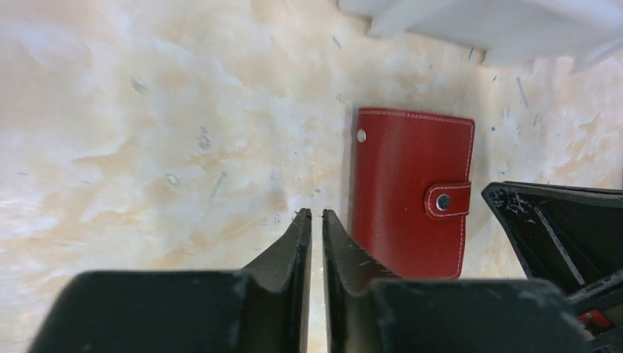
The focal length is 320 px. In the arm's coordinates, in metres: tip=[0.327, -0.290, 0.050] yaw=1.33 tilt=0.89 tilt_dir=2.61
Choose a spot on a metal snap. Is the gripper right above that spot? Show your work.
Metal snap: pixel (442, 198)
Spot straight below the gripper: (296, 208)
Error right in the image ≈ 0.083 m
Error up in the image ≈ 0.006 m
Image right, in the arm's axes = (cos(yaw), sin(yaw)) = (cos(1.33), sin(1.33)) = (0.238, 0.971)
Image up, in the arm's axes = (-sin(yaw), cos(yaw)) = (-0.971, 0.238)
Move = error right × image right + error up × image up = 0.083 × (0.238, 0.971) + 0.006 × (-0.971, 0.238) = (0.014, 0.082) m
Goal = tip + move = (0.327, -0.290) + (0.014, 0.082) = (0.341, -0.208) m
Distance to move = √(0.014² + 0.082²) = 0.083 m
Lined up (within 0.02 m)? 0.083 ≥ 0.02, so no
